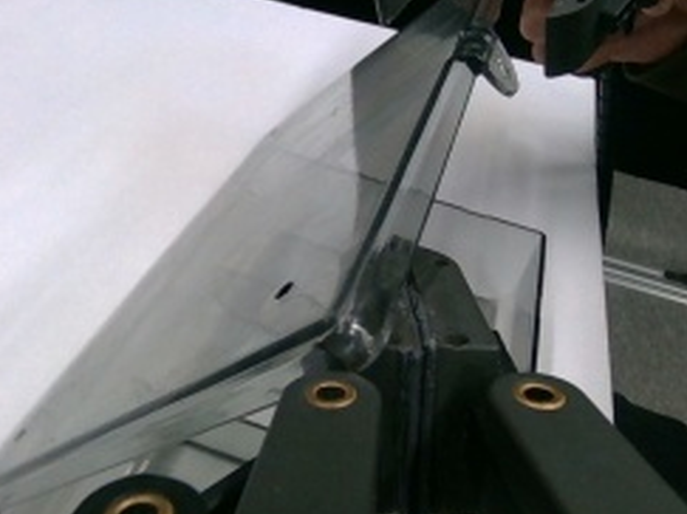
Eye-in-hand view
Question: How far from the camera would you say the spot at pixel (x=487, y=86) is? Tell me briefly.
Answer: Close to 0.459 metres.

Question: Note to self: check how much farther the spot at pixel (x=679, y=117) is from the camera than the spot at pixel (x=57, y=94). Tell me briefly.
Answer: Approximately 0.838 metres.

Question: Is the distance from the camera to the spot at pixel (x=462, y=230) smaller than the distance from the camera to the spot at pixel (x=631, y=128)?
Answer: Yep.

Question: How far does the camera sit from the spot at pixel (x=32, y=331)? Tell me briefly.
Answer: Around 0.237 metres.

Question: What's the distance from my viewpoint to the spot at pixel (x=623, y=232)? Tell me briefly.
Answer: Its depth is about 1.389 metres.

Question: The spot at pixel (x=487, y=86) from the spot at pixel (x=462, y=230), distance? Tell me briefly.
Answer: Roughly 0.231 metres.

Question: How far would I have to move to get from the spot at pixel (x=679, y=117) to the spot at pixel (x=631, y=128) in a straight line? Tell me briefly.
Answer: Best guess: 0.089 metres.

